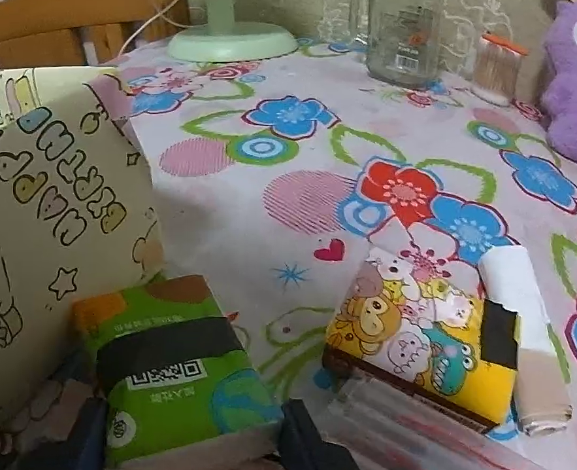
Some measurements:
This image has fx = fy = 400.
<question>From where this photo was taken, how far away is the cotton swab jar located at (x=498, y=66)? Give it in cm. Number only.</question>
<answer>38.7</answer>
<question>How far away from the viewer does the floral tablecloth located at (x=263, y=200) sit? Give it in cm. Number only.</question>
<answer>22.9</answer>
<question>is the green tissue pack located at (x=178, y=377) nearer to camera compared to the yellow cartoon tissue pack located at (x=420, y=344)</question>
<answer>Yes.</answer>
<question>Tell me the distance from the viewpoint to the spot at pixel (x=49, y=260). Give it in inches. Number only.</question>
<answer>4.5</answer>
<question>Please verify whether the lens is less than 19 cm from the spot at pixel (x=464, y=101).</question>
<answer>No.</answer>
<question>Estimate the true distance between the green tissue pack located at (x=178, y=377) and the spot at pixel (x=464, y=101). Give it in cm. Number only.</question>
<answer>42.0</answer>
